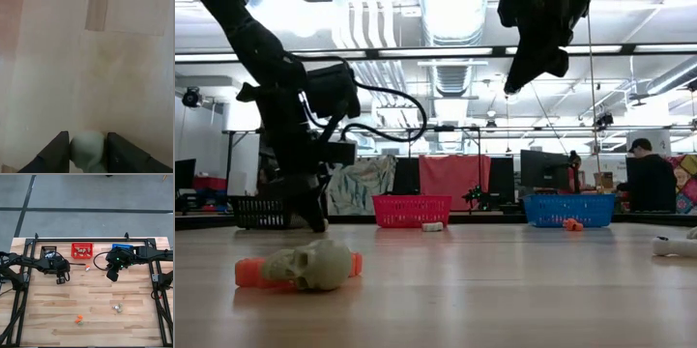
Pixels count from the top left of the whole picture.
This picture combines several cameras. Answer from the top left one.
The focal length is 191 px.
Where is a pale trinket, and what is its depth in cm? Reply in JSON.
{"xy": [88, 152], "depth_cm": 10.1}
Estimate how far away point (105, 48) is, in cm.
10.7
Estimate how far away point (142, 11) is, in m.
0.10
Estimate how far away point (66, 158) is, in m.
0.08
